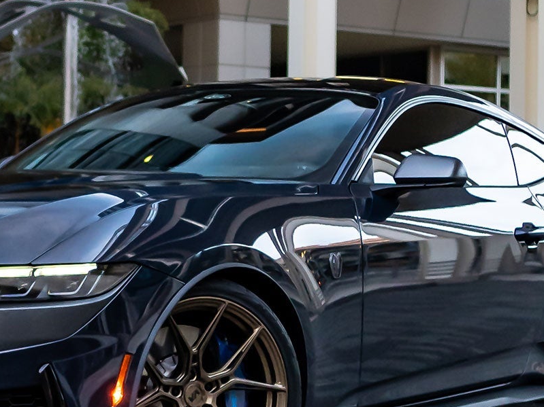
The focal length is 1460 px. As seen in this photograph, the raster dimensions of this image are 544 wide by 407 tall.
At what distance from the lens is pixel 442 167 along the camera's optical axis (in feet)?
17.3

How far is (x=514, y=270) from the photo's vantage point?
588 cm

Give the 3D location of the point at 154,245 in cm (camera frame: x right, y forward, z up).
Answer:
(-35, 431, -12)

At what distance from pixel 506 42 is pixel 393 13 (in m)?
2.68

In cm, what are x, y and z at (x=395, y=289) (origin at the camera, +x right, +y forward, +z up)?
(43, 520, -30)

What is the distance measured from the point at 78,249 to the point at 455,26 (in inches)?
864

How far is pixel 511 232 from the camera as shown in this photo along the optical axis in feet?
19.4

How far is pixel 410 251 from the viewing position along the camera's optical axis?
530 cm

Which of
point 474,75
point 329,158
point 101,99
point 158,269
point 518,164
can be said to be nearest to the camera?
point 158,269

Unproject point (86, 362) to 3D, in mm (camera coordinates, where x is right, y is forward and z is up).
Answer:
(-523, 4096, -451)

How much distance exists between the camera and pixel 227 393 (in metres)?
4.66

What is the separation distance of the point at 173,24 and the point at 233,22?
117cm

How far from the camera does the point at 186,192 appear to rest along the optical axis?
4.62 meters

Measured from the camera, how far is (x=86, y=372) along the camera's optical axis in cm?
410

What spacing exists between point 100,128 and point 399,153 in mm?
1222

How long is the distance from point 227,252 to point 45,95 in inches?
609

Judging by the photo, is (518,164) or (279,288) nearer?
(279,288)

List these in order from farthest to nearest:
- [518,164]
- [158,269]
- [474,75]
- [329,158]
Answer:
[474,75]
[518,164]
[329,158]
[158,269]

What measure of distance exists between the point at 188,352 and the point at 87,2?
404 inches

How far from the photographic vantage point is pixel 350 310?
16.4 feet

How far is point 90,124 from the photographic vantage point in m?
6.06

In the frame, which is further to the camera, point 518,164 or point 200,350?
point 518,164

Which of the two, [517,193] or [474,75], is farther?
[474,75]
